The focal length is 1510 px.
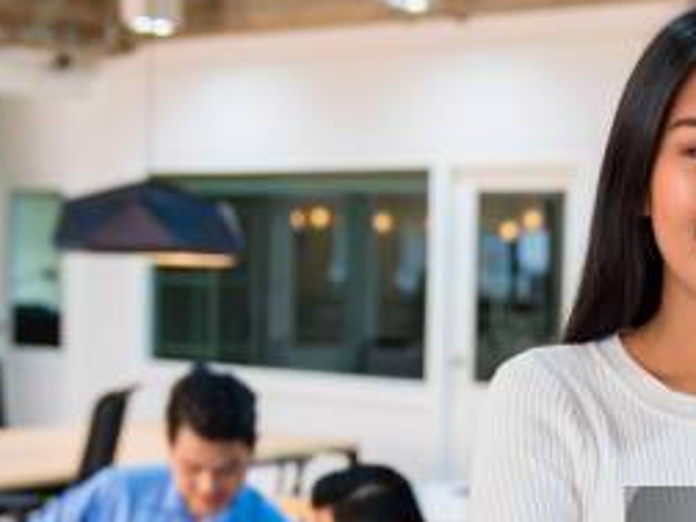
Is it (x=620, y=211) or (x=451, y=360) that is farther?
(x=451, y=360)

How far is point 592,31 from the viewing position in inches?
305

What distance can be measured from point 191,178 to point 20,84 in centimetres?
127

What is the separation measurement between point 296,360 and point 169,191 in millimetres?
3924

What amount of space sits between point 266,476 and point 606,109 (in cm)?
256

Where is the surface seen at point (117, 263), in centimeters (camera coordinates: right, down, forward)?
(-151, 3, 1012)

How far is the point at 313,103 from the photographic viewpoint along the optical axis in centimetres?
903

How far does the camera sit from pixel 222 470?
3273mm

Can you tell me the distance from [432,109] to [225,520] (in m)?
5.42

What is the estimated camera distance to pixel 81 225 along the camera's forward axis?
535cm

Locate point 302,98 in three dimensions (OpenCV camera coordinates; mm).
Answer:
(-263, -959, 9087)

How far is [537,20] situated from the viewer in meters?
7.95

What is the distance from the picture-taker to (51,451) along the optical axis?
608 centimetres

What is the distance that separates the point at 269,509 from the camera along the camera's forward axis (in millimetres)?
3360

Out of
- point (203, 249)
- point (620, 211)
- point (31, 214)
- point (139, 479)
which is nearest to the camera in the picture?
point (620, 211)

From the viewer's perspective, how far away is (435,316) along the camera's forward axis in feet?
27.6

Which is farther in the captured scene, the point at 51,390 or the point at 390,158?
the point at 51,390

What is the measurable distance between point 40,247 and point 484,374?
412 cm

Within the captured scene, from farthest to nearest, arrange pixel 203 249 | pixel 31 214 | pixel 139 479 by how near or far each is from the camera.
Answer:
pixel 31 214, pixel 203 249, pixel 139 479

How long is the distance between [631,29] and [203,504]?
16.2ft

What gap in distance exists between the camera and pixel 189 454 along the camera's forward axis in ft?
10.7

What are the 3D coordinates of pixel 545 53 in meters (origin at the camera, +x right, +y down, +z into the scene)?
(1.04, -1.09, 7.97)
